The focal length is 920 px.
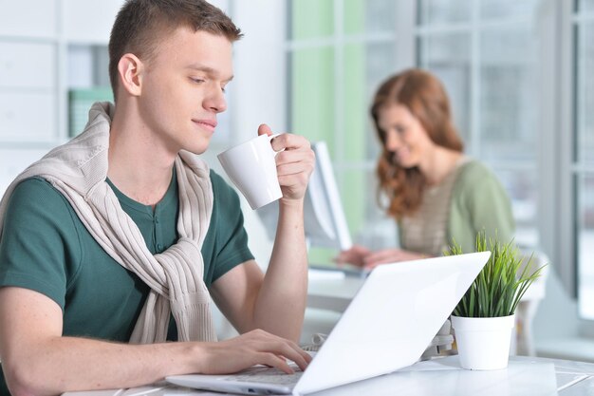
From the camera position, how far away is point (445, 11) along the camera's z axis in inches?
227

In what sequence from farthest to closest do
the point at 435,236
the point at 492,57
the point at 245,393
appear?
the point at 492,57 → the point at 435,236 → the point at 245,393

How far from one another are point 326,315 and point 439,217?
0.53 m

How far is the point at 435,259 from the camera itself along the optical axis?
118 centimetres

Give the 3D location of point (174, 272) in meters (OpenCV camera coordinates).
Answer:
(-0.21, 0.13, 1.58)

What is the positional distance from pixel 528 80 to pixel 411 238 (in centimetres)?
326

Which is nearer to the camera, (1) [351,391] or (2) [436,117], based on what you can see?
(1) [351,391]

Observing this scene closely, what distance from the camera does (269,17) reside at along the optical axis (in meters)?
4.69

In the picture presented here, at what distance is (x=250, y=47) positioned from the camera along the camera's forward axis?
4.66m

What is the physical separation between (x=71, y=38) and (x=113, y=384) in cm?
313

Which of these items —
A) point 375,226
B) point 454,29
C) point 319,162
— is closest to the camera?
point 319,162

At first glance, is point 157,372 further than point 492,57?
No

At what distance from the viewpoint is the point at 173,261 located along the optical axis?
1.59m

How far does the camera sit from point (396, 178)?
3.37 m

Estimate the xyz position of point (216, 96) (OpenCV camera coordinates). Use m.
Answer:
(-0.14, -0.18, 1.59)

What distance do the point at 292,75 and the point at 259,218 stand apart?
167cm

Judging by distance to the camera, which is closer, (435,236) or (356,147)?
(435,236)

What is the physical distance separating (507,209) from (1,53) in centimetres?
221

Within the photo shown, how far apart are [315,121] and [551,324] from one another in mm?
1658

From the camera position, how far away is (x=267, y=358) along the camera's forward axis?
126cm

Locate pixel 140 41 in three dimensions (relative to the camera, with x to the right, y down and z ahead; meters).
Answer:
(-0.28, -0.28, 1.66)

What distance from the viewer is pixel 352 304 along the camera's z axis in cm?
110

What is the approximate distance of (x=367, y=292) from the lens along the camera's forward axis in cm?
111
